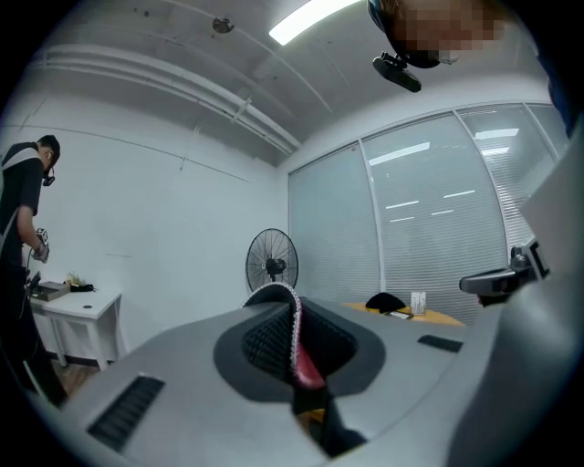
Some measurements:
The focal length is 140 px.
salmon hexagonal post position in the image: Salmon hexagonal post not visible
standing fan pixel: (271, 260)
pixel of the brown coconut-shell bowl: No brown coconut-shell bowl in view
